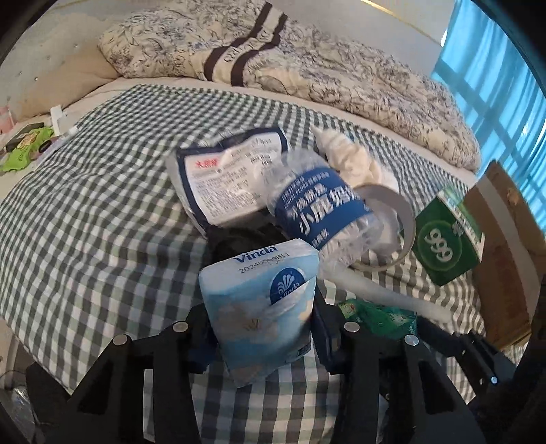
est. distance the pale blue tissue pack at (x=263, y=304) to the checked bed at (x=89, y=219):
20.4 centimetres
est. distance the point at (x=392, y=233) to the point at (x=396, y=147):
31.9 centimetres
est. distance the point at (x=270, y=173) to the point at (x=385, y=339):
15.4 centimetres
est. distance the point at (x=348, y=173) to the point at (x=212, y=163):
13.8 centimetres
the pale blue tissue pack at (x=263, y=304) distance to camera:
7.9 centimetres
the checked bed at (x=89, y=219) depth estimate:
16.1 centimetres
the point at (x=392, y=233) distance to camera:
19.3 centimetres
closer: the point at (x=396, y=147) or the point at (x=385, y=339):
the point at (x=385, y=339)
